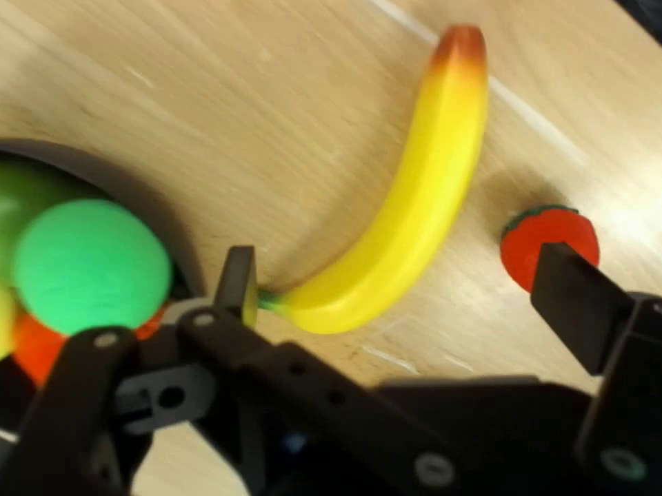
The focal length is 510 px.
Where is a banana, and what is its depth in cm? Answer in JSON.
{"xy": [360, 284], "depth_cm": 25.6}
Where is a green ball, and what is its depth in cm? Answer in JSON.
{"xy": [93, 264], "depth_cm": 19.2}
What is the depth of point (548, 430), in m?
0.08
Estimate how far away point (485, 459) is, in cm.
7.6
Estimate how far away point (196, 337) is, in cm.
10.5
